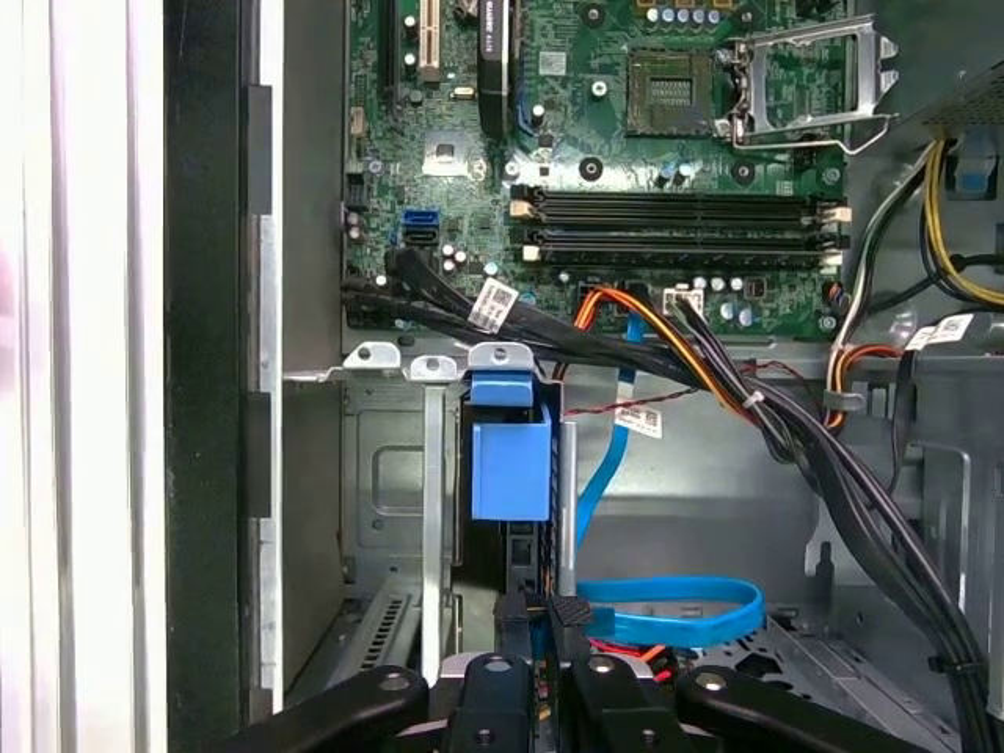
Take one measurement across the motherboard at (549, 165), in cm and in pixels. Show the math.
Physical span ≈ 24.3 cm
Endpoints: (348, 162), (843, 170)
Span in pixels = sqrt((843 - 348)^2 + (170 - 162)^2) = 495 px
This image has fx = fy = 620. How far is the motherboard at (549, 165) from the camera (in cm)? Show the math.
Depth = focal length * physical span / span in pixels = 620 * 24.3 / 495 = 30.4 cm
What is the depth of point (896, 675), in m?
0.265
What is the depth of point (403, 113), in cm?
30.4
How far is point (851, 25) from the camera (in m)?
0.286
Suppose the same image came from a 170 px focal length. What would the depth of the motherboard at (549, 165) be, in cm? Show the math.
Depth = focal length * physical span / span in pixels = 170 * 24.3 / 495 = 8.3 cm
